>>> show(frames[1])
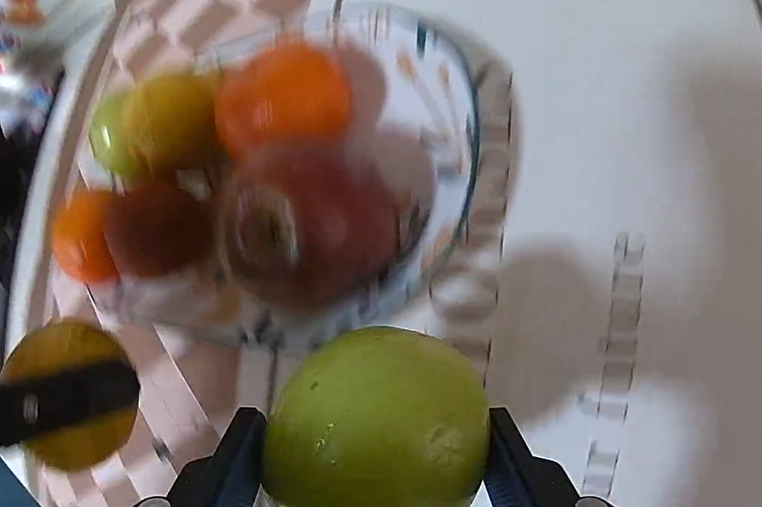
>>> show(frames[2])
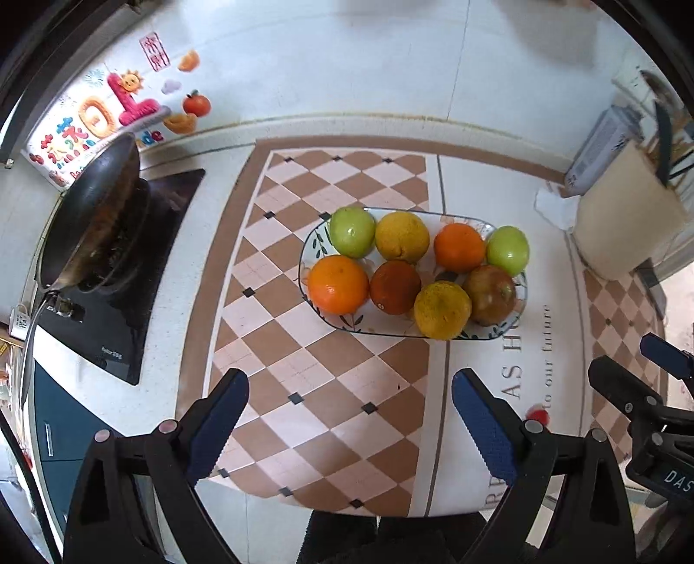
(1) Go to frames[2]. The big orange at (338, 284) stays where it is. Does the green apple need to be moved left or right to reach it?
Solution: left
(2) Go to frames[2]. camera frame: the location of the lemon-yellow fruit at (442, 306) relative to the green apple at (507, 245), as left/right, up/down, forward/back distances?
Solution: 0.090 meters left, 0.065 meters down and 0.021 meters back
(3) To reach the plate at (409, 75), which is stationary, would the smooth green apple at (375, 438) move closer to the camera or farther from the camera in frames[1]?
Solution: farther
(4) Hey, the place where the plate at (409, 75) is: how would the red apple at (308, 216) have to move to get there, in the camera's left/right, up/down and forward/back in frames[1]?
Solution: 0.037 meters right, 0.073 meters up and 0.045 meters forward
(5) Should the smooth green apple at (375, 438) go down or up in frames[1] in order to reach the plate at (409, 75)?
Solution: up
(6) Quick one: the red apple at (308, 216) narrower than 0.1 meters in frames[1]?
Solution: yes
